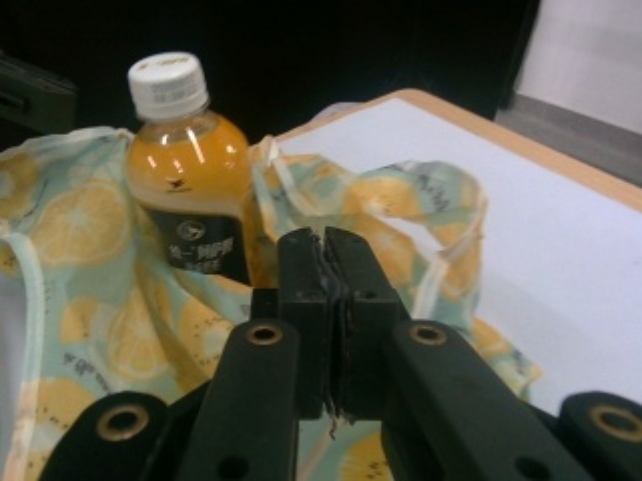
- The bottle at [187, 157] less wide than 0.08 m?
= Yes.
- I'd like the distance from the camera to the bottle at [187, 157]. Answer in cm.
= 19.1
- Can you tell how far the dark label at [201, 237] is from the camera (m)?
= 0.210
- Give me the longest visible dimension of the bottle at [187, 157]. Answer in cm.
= 10.0
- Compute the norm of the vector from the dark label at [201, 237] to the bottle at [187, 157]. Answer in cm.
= 4.0
